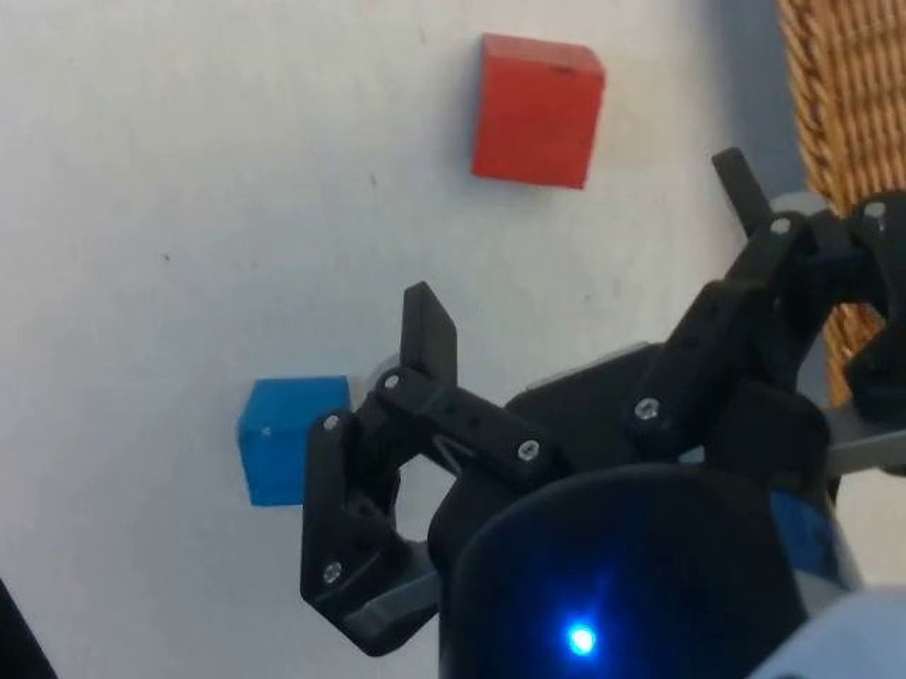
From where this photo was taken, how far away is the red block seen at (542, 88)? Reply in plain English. The red block seen at (542, 88) sits about 346 mm away.
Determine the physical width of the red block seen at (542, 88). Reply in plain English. I'd say 48 mm.
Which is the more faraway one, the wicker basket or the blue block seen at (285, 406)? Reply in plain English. the blue block
